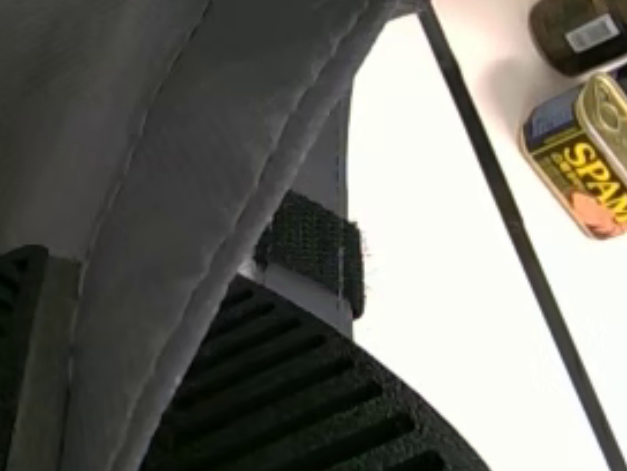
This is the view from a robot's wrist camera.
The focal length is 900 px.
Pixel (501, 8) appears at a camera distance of 61.3 cm.
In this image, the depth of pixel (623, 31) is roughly 59.1 cm.
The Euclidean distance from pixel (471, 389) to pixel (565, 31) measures 25.7 cm.
